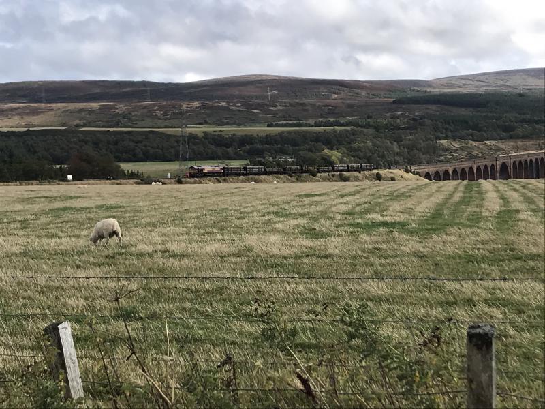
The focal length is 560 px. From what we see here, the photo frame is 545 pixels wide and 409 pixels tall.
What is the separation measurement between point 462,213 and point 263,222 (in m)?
10.2

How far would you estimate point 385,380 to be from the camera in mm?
4574

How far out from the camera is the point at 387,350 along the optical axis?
4766 millimetres

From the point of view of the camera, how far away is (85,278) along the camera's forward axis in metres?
10.7

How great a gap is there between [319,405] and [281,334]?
28.3 inches

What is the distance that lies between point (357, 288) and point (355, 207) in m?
20.3

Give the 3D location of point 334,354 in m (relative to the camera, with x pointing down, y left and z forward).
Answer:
(1.39, -0.57, 5.19)

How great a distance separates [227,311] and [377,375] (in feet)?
14.4

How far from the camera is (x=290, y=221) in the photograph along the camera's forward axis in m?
23.8

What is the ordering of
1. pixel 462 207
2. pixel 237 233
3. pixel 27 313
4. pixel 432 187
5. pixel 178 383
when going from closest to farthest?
pixel 178 383 → pixel 27 313 → pixel 237 233 → pixel 462 207 → pixel 432 187

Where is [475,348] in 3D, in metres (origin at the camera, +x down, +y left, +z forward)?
(0.93, -1.32, 3.63)

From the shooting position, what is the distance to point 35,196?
4288 cm

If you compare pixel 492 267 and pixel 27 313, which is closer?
pixel 27 313

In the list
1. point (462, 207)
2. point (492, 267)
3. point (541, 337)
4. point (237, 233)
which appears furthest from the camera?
point (462, 207)

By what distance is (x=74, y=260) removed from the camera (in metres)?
14.7

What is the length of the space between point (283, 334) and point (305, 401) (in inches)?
27.6

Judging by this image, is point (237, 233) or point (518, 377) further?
point (237, 233)

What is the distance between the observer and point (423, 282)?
36.9 feet

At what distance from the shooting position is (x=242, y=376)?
5.88 m

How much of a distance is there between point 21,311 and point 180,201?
28.6 metres

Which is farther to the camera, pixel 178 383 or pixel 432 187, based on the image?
pixel 432 187

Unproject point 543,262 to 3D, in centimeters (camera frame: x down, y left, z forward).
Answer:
(145, -673, 1391)

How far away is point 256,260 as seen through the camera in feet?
47.8
